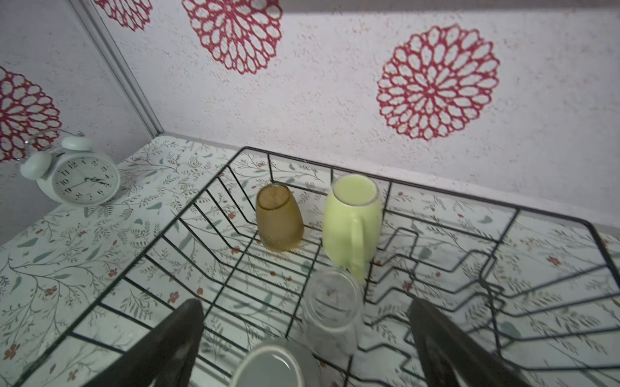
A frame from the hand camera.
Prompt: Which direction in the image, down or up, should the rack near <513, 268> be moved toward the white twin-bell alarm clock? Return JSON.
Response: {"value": "up"}

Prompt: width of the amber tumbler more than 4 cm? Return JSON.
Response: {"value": true}

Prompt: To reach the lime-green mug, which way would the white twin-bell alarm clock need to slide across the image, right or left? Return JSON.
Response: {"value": "right"}

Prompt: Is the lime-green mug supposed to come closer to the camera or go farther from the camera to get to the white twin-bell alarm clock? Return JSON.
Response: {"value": "farther"}

